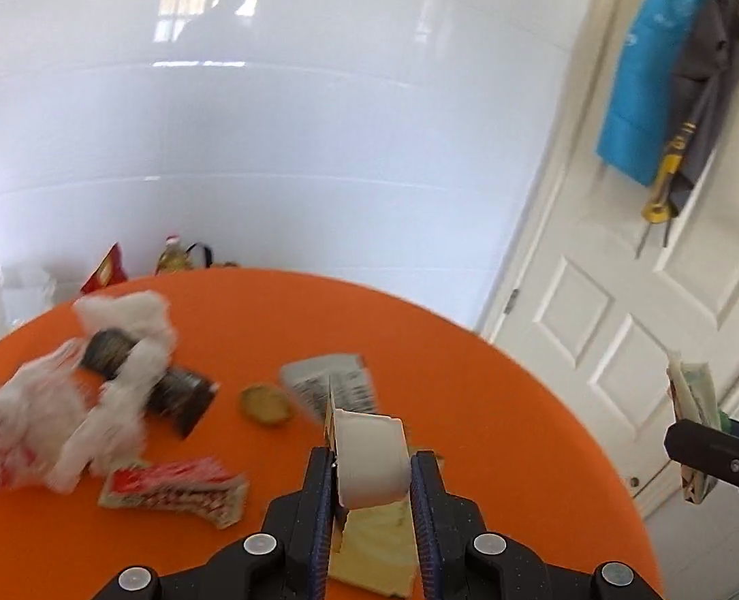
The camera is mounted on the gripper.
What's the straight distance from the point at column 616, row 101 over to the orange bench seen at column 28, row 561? About 141.0 cm.
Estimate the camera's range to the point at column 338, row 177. About 114.8 cm.
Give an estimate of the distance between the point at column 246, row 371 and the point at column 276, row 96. About 82.5 cm.
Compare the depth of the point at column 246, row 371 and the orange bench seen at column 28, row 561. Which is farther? The point at column 246, row 371.
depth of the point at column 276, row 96 About 95.0 cm.
